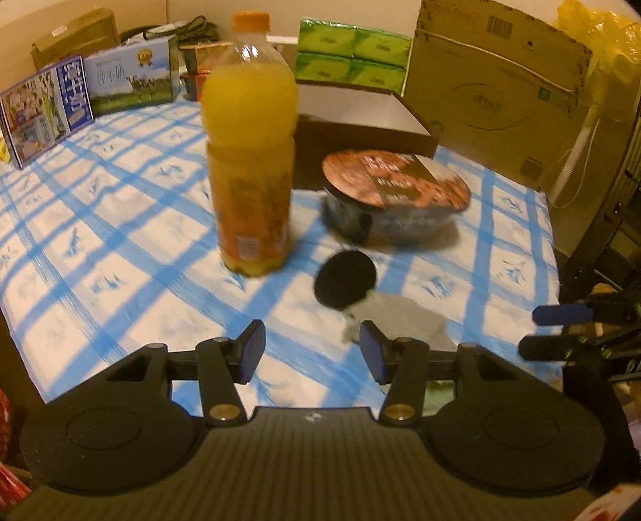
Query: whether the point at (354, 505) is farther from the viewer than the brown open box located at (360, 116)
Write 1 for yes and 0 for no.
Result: 0
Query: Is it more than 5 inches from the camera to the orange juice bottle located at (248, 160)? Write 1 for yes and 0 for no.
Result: 1
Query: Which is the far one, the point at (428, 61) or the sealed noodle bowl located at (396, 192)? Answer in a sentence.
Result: Of the pair the point at (428, 61) and the sealed noodle bowl located at (396, 192), the one farther out is the point at (428, 61).
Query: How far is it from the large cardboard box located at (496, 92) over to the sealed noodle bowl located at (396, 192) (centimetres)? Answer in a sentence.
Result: The distance separating the large cardboard box located at (496, 92) and the sealed noodle bowl located at (396, 192) is roughly 44 centimetres.
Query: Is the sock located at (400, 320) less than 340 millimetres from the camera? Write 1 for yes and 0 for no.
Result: 1
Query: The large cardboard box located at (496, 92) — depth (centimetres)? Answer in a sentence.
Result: From the lens, the large cardboard box located at (496, 92) is about 49 centimetres away.
